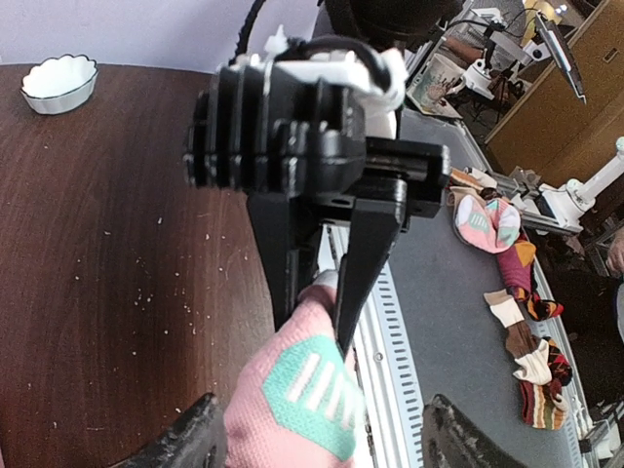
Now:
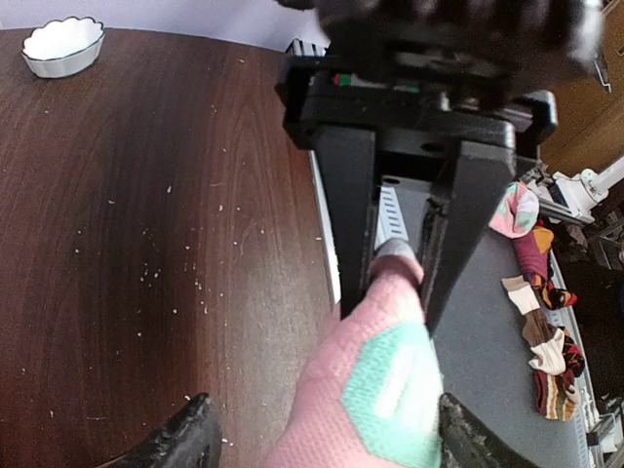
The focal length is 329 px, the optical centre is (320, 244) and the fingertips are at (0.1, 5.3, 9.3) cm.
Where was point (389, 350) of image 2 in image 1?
[299, 356]
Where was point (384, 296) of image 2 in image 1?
[301, 317]
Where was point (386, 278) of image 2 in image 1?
[306, 303]
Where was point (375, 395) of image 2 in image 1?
[285, 386]
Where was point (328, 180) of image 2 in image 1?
[258, 231]
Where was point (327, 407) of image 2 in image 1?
[252, 392]
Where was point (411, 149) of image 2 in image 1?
[327, 203]
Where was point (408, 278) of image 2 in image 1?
[323, 304]
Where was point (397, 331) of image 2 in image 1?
[307, 342]
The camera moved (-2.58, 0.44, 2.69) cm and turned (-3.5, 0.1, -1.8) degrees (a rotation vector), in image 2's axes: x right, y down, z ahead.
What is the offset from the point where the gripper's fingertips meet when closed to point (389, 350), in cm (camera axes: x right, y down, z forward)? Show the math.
Same point in image 1: (299, 356)
Lens distortion: small
With the camera's turn undone = (299, 356) rotated by (3.5, -0.1, 1.8) degrees = (296, 333)
Disparity in x = 296 - 389 = -93 px
Pixels from centre = 296 - 320 = -24 px
Depth = (focal length * move right - pixels from centre * move ahead) / disparity = (329 * (-2.58) - (-24) * 2.69) / (-93) = (-848.82 - (-64.56)) / (-93) = -784.26 / (-93) = 8.4 cm
Right of the camera ~ 1.9 cm
Down from the camera ~ 2.9 cm
Offset = (right, down, depth) - fingertips = (1.9, 2.9, 8.4) - (0.1, 5.3, 9.3) = (1.8, -2.4, -0.9) cm
Between the fingers? no
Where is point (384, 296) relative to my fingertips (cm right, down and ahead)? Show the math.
Same point in image 1: (301, 317)
Lens distortion: small
With the camera's turn undone = (301, 317) rotated by (3.5, -0.1, 1.8) degrees = (299, 296)
Disparity in x = 299 - 384 = -85 px
Pixels from centre = 299 - 320 = -21 px
Depth = (focal length * move right - pixels from centre * move ahead) / disparity = (329 * (-2.58) - (-21) * 2.69) / (-85) = (-848.82 - (-56.49)) / (-85) = -792.33 / (-85) = 9.3 cm
Right of the camera = (x - centre x) * depth / focal length = (384 - 320) * 9.3 / 329 = 1.8 cm
Down from the camera = (y - centre y) * depth / focal length = (296 - 244) * 9.3 / 329 = 1.5 cm
Offset = (right, down, depth) - fingertips = (1.8, 1.5, 9.3) - (0.1, 5.3, 9.3) = (1.7, -3.8, 0.0) cm
Between the fingers? no
